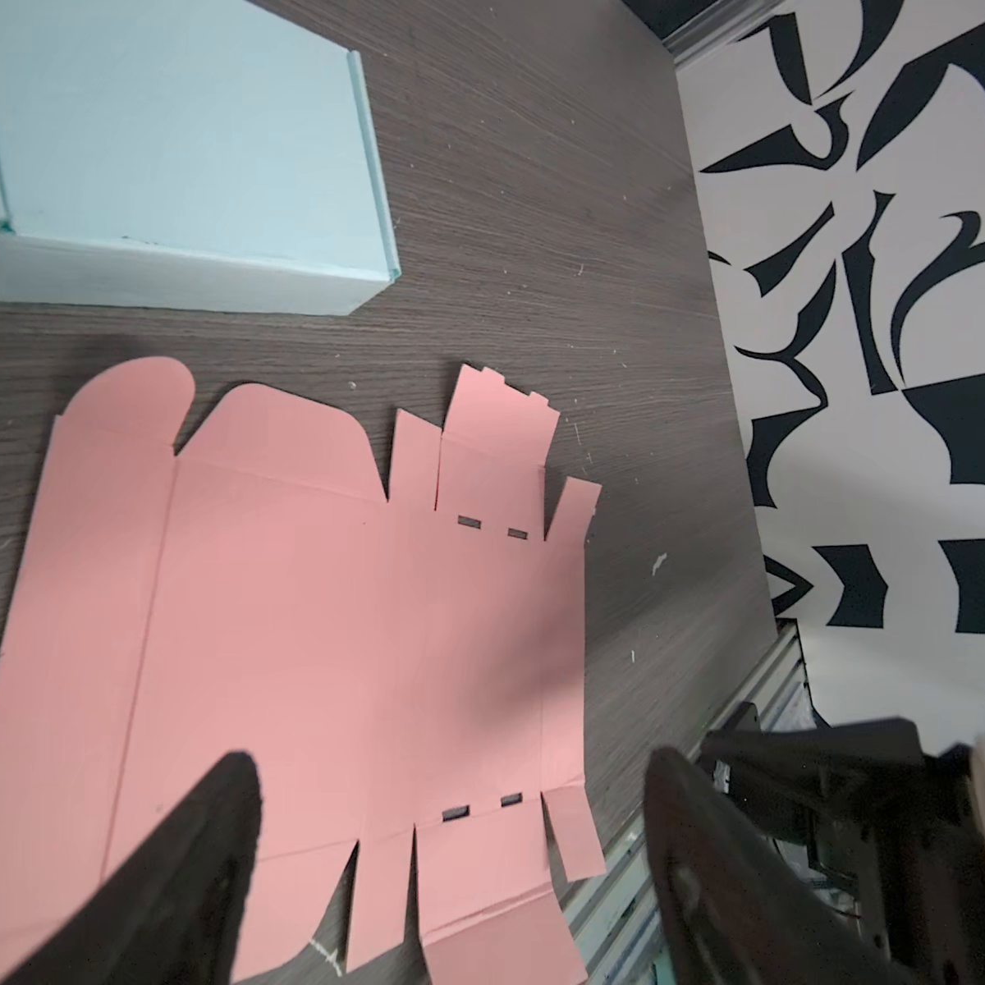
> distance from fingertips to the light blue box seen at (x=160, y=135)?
206 mm
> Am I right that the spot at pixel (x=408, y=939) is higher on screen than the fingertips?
no
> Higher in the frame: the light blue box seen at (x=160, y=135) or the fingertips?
the light blue box seen at (x=160, y=135)
